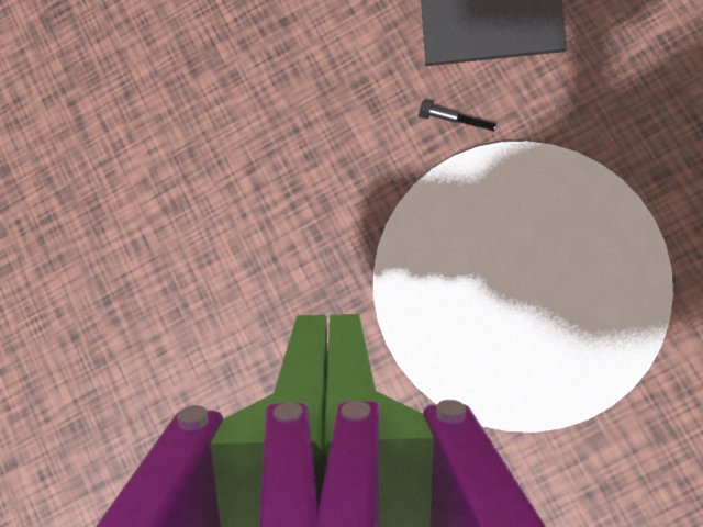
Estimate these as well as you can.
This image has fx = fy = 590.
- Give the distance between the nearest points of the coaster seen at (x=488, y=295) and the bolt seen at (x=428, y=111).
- 0.004 m
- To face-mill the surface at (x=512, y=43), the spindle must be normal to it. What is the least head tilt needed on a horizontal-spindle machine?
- 90°
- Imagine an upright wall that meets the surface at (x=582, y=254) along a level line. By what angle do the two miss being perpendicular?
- 0°
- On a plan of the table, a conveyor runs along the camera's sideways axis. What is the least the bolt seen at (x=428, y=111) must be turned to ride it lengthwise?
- 18°
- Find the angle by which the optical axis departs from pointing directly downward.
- 10°
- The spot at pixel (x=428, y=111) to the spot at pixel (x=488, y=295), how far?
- 0.071 m
